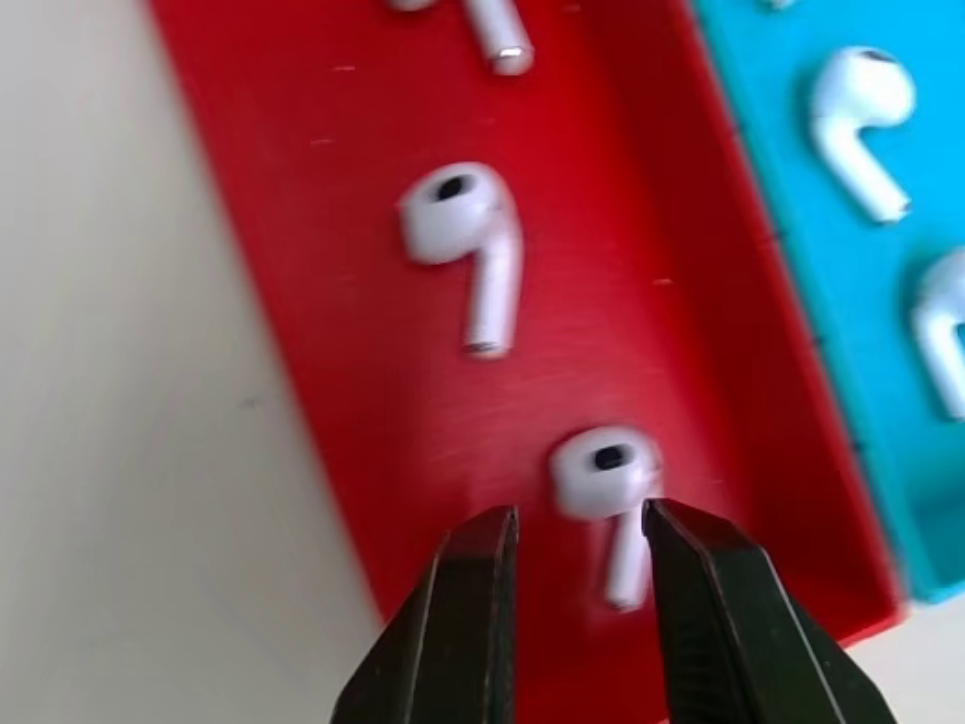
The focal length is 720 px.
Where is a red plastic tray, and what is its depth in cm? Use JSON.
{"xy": [662, 326], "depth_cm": 14.6}
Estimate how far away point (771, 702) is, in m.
0.061
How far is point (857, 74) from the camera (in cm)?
14.6
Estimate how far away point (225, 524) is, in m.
0.130
